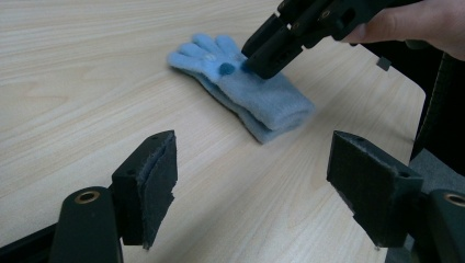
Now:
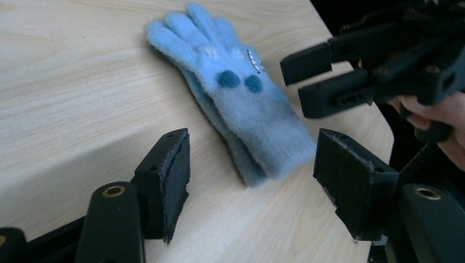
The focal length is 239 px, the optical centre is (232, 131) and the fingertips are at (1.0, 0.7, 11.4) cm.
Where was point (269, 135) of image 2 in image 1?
[263, 98]
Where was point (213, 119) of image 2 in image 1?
[224, 102]
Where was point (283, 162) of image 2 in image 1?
[276, 114]
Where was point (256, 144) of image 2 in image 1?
[255, 107]
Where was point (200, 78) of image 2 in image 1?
[206, 74]
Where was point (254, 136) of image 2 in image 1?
[252, 102]
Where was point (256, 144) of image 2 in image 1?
[254, 107]
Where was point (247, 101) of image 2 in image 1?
[244, 80]
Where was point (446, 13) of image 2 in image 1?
out of view
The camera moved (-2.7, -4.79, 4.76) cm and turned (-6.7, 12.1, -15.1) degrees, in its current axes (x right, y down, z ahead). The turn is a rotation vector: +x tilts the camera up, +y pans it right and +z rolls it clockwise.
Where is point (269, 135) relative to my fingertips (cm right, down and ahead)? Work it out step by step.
Match in image 1: (263, 98)
Lens distortion: small
Without the rotation = (263, 98) rotated by (6.7, -12.1, 15.1) degrees = (224, 72)
Disparity in y = 72 - 135 = -63 px
Pixels from centre = 72 - 131 = -59 px
Depth = (focal length × move down - pixels from centre × move ahead) / disparity = (239 × (-4.79) - (-59) × 4.76) / (-63) = (-1144.81 - (-280.84)) / (-63) = -863.97 / (-63) = 13.7 cm
Right of the camera = (x - centre x) × depth / focal length = (269 - 232) × 13.7 / 239 = 2.1 cm
Down from the camera = (y - centre y) × depth / focal length = (135 - 131) × 13.7 / 239 = 0.2 cm
From the fingertips = (right, down, depth) - fingertips = (2.1, 0.2, 13.7) - (1.0, 0.7, 11.4) = (1.1, -0.5, 2.3) cm
Between the fingers? no
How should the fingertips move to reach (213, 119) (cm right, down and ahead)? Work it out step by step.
Match in image 1: (224, 102)
Lens distortion: small
Without the rotation = (224, 102) rotated by (6.7, -12.1, 15.1) degrees = (184, 64)
Disparity in y = 64 - 119 = -55 px
Pixels from centre = 64 - 131 = -67 px
Depth = (focal length × move down - pixels from centre × move ahead) / disparity = (239 × (-4.79) - (-67) × 4.76) / (-55) = (-1144.81 - (-318.92)) / (-55) = -825.89 / (-55) = 15.0 cm
Right of the camera = (x - centre x) × depth / focal length = (213 - 232) × 15.0 / 239 = -1.2 cm
Down from the camera = (y - centre y) × depth / focal length = (119 - 131) × 15.0 / 239 = -0.8 cm
From the fingertips = (right, down, depth) - fingertips = (-1.2, -0.8, 15.0) - (1.0, 0.7, 11.4) = (-2.2, -1.5, 3.6) cm
Between the fingers? no
